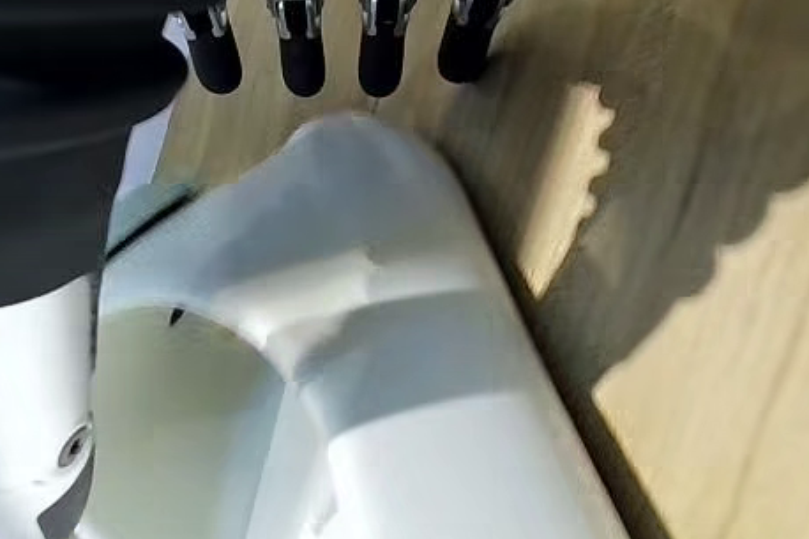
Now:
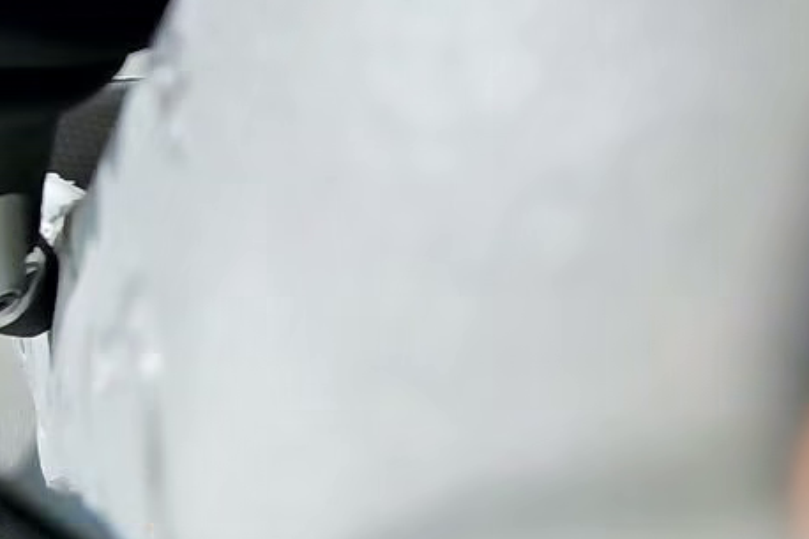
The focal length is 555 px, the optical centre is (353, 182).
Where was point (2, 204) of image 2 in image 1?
moved
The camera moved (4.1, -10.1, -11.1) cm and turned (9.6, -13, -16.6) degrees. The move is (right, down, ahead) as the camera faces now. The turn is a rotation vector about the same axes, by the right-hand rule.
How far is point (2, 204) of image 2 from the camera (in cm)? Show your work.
Same point in image 1: it moved, so can't triangulate
Estimated depth ≈ 8.6 cm
